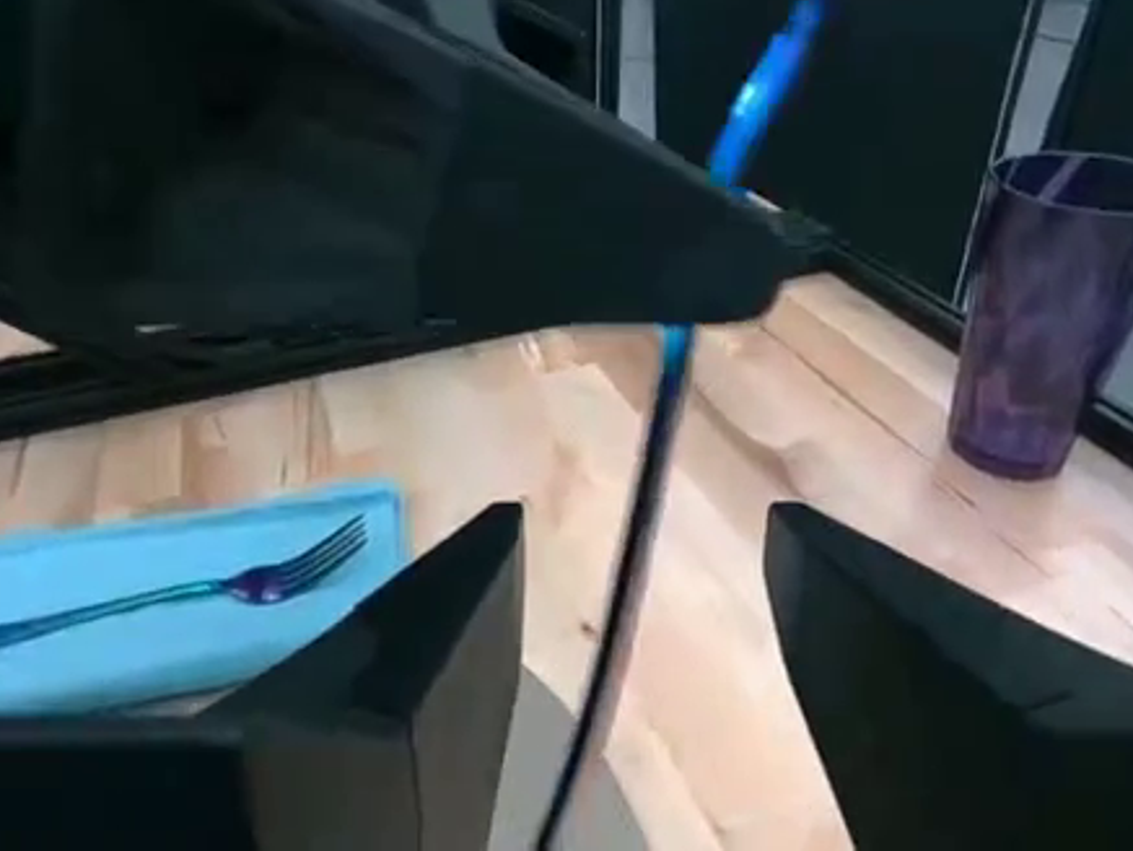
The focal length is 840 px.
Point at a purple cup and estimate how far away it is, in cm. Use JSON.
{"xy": [1087, 214], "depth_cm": 36.8}
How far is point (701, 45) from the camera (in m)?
1.50
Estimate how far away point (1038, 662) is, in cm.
6.4
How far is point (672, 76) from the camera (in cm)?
154.1
